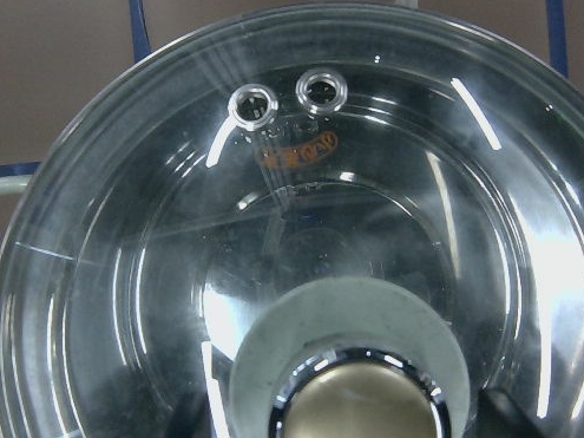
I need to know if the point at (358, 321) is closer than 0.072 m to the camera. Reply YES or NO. NO
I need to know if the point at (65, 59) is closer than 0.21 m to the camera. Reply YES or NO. NO
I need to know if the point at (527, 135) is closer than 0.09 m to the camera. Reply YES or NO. NO
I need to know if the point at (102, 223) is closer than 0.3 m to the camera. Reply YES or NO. YES
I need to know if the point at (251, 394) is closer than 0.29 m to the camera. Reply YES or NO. YES
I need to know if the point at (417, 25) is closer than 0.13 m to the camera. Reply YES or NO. NO
